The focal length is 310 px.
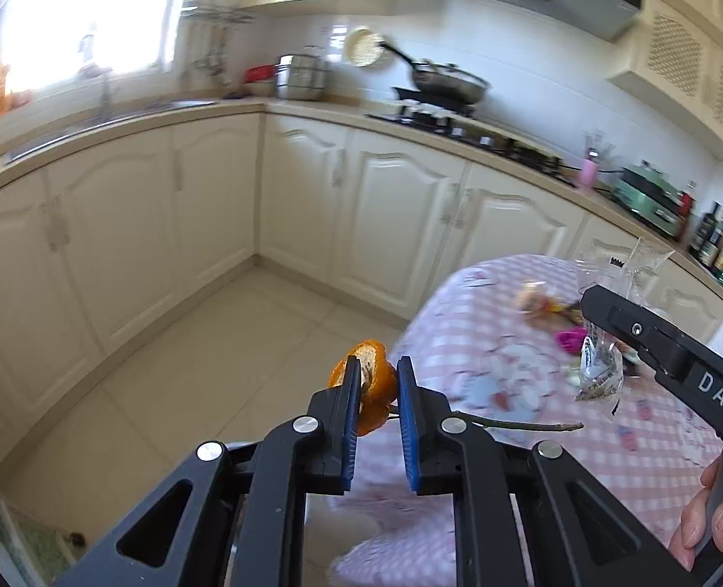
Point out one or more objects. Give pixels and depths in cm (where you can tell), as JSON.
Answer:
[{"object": "thin twig", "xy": [520, 424]}, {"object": "tiled floor", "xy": [174, 364], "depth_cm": 96.4}, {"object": "orange peel", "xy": [372, 381], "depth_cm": 10.8}]

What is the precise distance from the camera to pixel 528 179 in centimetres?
78.8

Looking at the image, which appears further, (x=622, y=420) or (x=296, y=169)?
(x=296, y=169)

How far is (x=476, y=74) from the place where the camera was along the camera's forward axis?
1.108 m

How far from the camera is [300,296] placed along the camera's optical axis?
4.554 ft

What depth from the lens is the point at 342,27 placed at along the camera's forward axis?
1214 millimetres

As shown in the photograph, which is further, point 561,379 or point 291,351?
point 291,351

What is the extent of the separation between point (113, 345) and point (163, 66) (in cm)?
123.5

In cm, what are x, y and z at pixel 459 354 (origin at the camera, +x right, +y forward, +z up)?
(8.6, 26.6, -5.5)

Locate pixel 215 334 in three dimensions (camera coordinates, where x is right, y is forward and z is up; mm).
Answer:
(-567, 1117, -158)

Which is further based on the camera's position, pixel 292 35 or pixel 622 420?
pixel 292 35

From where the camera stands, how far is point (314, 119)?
993 mm

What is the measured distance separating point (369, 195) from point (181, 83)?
1.148 metres

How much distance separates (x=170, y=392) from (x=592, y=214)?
1.457 m

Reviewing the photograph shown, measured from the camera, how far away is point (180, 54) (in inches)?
38.68

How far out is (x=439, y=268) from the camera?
1082 millimetres

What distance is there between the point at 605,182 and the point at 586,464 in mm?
1425

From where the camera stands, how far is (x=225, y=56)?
47.46 inches
